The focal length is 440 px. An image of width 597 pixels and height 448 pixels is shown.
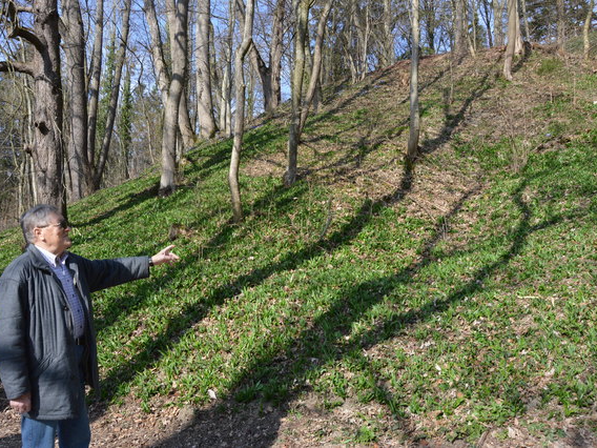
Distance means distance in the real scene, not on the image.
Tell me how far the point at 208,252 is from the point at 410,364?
4.60m

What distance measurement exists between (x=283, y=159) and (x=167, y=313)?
7551 millimetres

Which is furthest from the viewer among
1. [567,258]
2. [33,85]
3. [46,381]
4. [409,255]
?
[33,85]

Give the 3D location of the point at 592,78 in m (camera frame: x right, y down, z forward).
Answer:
(11.02, -5.46, 16.75)

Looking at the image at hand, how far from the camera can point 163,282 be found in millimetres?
7251

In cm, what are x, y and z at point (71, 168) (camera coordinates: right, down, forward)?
(-848, -207, 1632)

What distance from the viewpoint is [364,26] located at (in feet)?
91.4

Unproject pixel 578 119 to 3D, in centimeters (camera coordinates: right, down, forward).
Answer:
(829, -310, 1321)

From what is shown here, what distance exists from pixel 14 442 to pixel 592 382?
221 inches

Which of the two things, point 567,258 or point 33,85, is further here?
point 33,85

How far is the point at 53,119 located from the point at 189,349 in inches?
245

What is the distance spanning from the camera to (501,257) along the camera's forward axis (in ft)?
22.7

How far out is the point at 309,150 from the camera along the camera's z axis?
13.4 meters

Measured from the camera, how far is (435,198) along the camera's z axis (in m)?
10.3

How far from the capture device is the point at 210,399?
15.6ft

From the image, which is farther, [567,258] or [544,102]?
[544,102]

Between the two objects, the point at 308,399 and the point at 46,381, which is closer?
the point at 46,381

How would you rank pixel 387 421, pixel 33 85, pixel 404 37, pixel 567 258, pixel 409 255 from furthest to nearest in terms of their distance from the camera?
pixel 404 37
pixel 33 85
pixel 409 255
pixel 567 258
pixel 387 421

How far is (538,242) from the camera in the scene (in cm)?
713

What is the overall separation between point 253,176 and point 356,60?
2347 cm

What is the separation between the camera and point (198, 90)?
1981 cm

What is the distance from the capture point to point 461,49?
24870 mm

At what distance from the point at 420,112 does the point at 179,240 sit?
10855 mm
